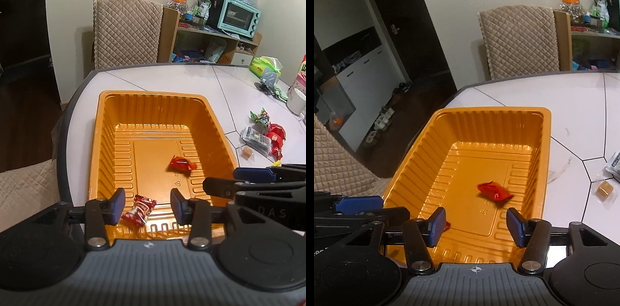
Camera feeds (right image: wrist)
Operator: Say the depth of pixel (370,61).
Robot: Pixel (370,61) lies at roughly 2.11 m from the camera.
Operator: Let me know how far beyond the tabletop at (577,106) pixel (414,22) sits along the viewing direction.
Robot: The depth gap between the tabletop at (577,106) and the farther pixel (414,22) is 1.87 m.
Operator: From the viewpoint of this shot, is pixel (331,177) under 1 m away? True or false?
Robot: true
Operator: what is the distance from camera to pixel (531,43) minus the distance to pixel (419,184)
Robot: Pixel (531,43) is farther from the camera than pixel (419,184) by 0.61 m.
